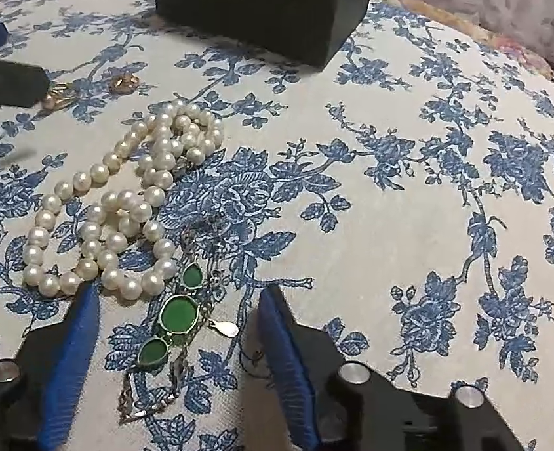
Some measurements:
| the spot at (21, 51) vs the spot at (395, 246) closest | The spot at (395, 246). |
| the spot at (187, 285) vs the spot at (232, 131) closest | The spot at (187, 285). |
| the spot at (4, 107) vs the spot at (402, 334) closest | The spot at (402, 334). |
| distance from camera to the spot at (360, 62) | 0.252 m. |
